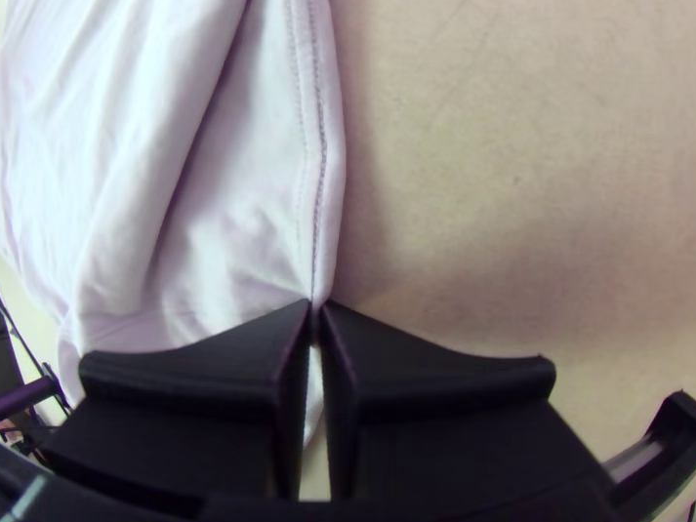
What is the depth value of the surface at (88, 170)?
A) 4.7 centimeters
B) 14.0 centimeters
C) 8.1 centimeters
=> B)
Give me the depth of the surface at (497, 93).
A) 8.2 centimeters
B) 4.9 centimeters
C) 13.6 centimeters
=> A)
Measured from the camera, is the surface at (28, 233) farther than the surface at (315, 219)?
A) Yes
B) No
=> A)
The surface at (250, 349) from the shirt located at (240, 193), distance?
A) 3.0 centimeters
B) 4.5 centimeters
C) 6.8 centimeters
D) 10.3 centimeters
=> C)
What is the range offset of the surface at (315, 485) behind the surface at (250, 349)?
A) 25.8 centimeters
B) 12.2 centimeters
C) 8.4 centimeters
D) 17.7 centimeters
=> C)
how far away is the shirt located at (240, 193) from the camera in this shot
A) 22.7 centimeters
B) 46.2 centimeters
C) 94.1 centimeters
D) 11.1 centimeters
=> D)
